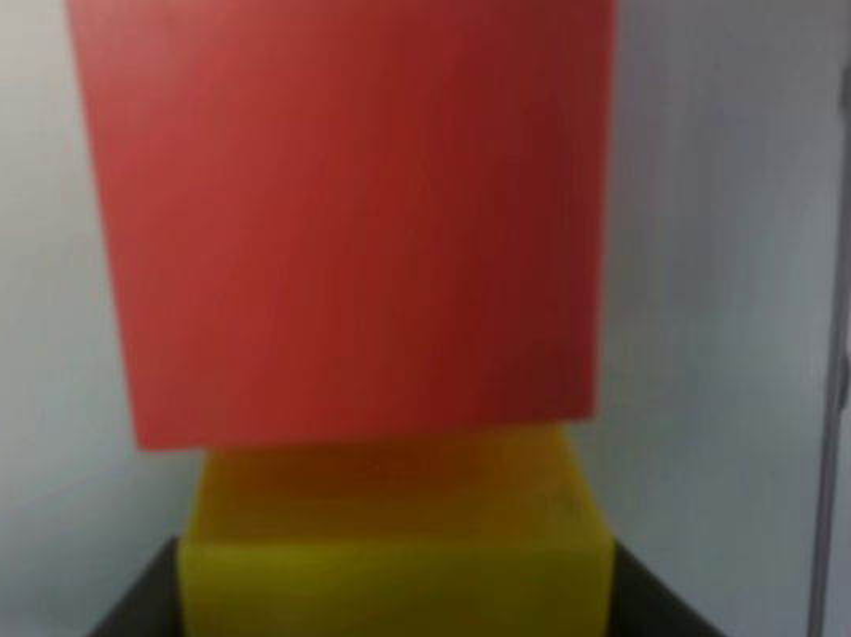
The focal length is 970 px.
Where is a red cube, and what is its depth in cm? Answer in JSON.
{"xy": [341, 188], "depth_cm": 8.0}
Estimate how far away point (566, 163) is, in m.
0.080
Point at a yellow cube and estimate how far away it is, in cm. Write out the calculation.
Location: (397, 554)
Edge pixels: (179, 570), (611, 570)
Size in pixels = 611 − 179 = 432 px
True size ≈ 4.1 cm
Depth = focal length × true size / size in pixels = 970 × 4.1 / 432 = 9.2 cm
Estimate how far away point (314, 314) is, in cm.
8.3
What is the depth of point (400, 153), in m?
0.079
